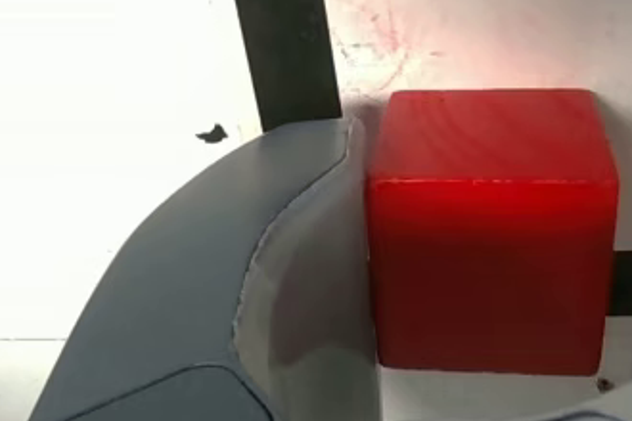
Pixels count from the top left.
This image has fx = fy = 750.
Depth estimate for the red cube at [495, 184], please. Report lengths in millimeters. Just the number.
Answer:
116
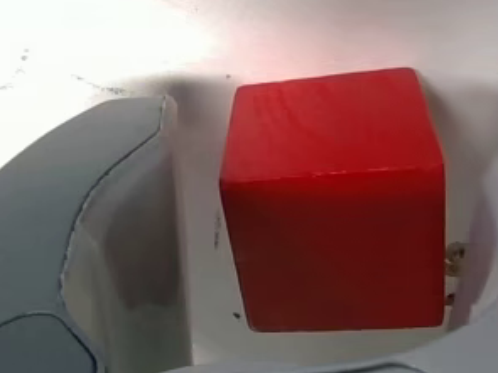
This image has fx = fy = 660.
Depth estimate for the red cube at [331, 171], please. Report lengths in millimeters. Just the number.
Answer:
114
